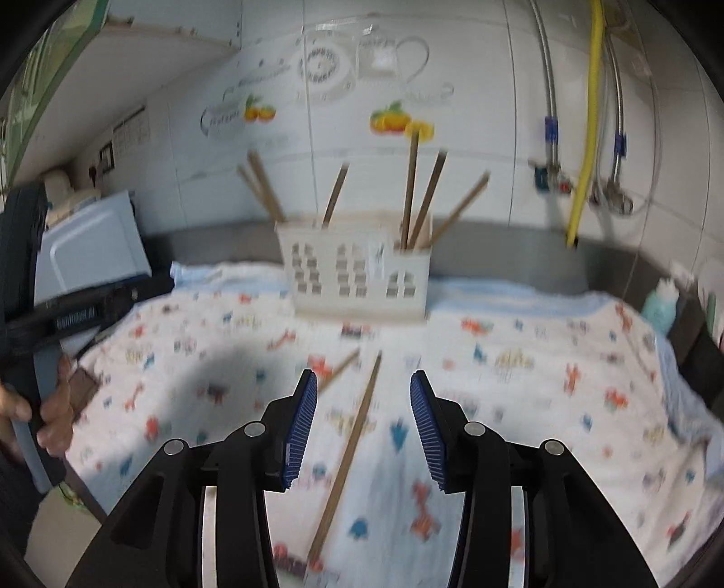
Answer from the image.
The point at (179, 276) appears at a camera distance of 54 cm.
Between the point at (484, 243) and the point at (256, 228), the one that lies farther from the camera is the point at (256, 228).
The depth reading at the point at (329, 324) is 39 cm.
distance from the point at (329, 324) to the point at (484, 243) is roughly 28 cm
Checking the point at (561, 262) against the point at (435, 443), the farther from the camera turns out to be the point at (561, 262).
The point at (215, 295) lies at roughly 48 cm from the camera.
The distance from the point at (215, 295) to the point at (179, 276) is 16 cm.
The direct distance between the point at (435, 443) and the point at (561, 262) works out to 47 cm.
